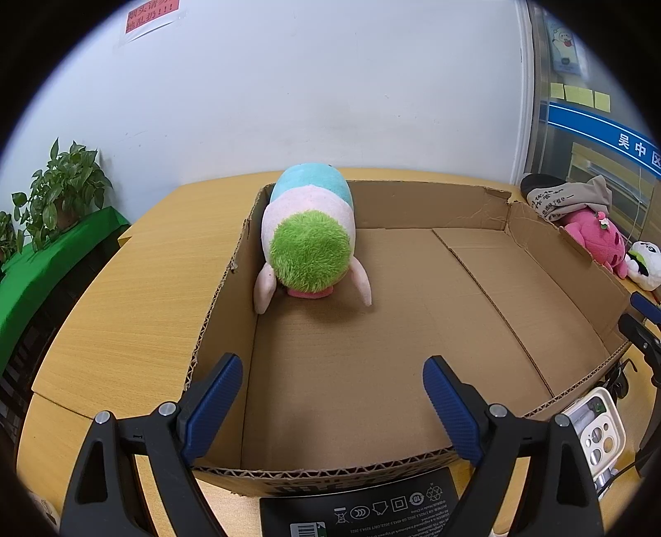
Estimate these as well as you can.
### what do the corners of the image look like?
dark and rounded off

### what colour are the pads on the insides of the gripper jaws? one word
blue

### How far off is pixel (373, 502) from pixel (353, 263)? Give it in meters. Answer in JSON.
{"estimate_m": 0.181}

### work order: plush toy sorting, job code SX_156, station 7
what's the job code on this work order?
SX_156

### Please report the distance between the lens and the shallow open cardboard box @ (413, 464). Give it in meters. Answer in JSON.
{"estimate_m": 0.079}

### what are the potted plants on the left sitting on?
they're sitting on a surface covered with a green cloth.

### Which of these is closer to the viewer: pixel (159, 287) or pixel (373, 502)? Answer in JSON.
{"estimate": "pixel (373, 502)"}

